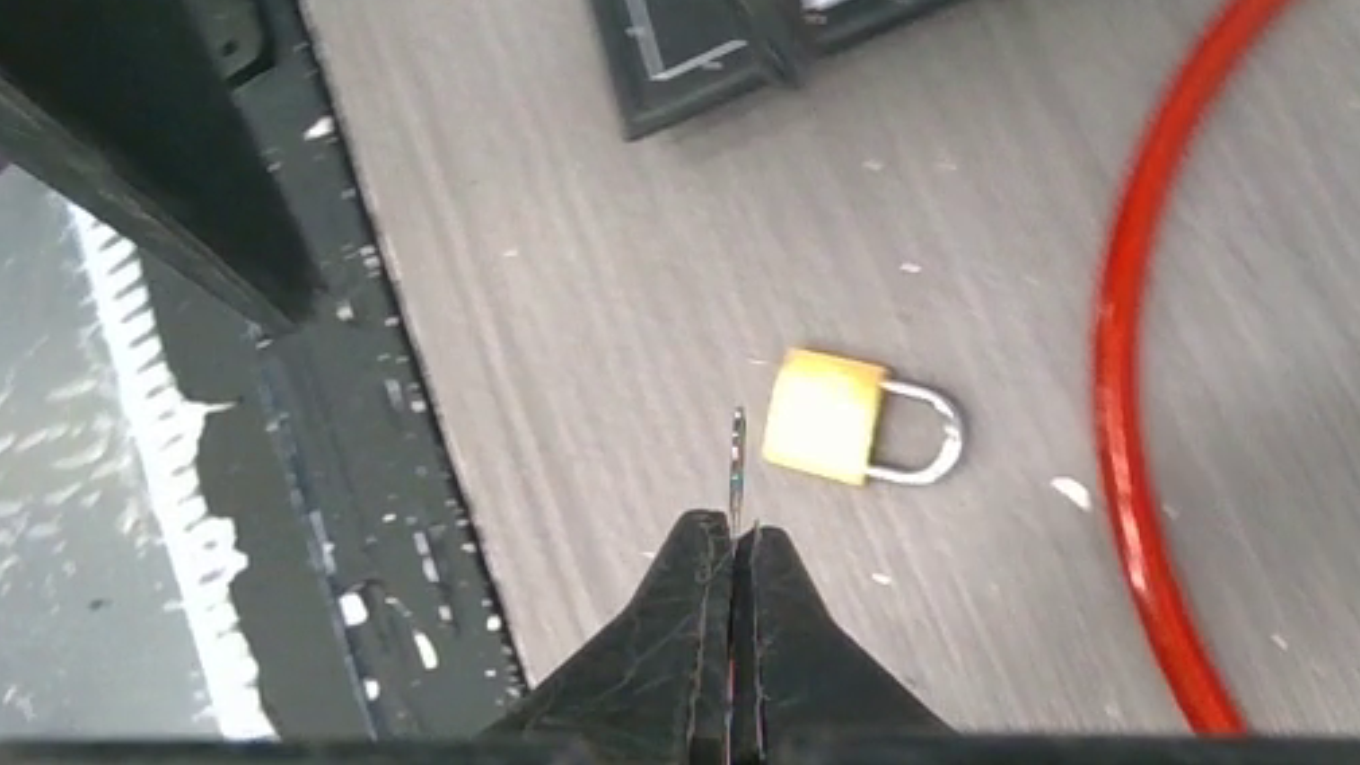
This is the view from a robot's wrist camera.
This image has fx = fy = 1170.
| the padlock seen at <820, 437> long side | 0.059 meters |
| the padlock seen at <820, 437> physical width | 0.036 meters |
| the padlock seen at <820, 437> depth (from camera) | 0.353 meters |
